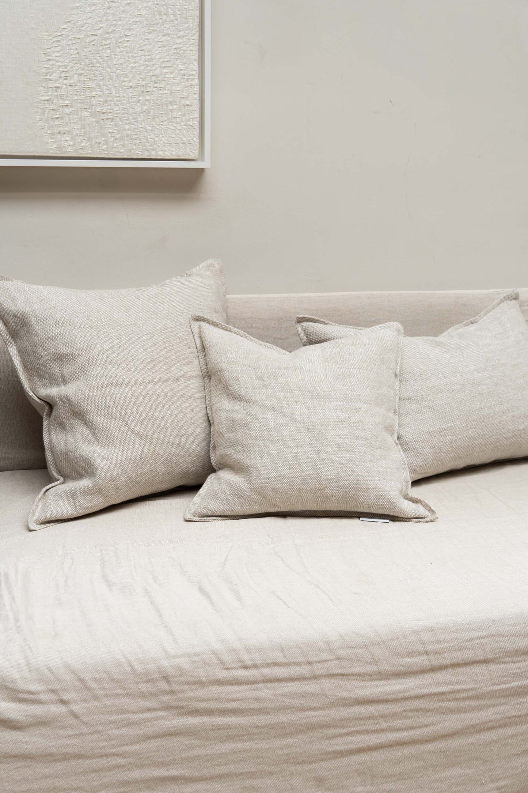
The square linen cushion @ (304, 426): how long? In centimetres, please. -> Approximately 46 cm.
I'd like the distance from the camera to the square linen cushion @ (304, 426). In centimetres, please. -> Approximately 175 cm.
